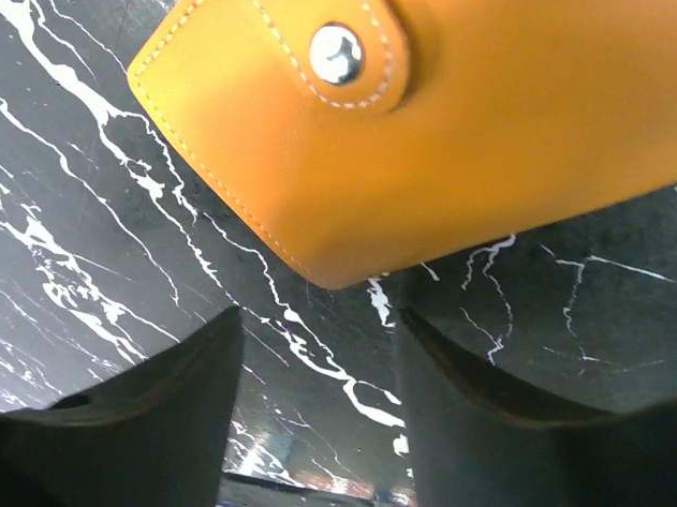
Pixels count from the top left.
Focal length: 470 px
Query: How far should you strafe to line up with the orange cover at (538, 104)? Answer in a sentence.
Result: To line the gripper up with the orange cover, it needs to move 3.8 cm right.
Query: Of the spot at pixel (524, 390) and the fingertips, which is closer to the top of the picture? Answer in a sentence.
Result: The fingertips are closer to the top edge than the spot at pixel (524, 390).
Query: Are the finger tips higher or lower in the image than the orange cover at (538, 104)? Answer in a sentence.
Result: The finger tips are lower in the image.
